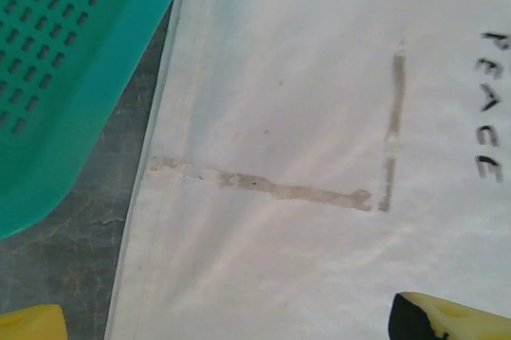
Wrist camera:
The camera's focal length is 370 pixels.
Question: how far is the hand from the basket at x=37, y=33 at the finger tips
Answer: 0.202 m.

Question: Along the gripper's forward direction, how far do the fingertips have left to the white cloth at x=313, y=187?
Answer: 0.166 m.

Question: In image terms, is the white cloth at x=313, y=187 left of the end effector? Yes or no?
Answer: No.

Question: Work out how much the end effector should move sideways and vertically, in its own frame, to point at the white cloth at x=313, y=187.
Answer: Right 0.061 m, down 0.050 m.

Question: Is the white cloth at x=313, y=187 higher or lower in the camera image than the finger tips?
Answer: Higher.

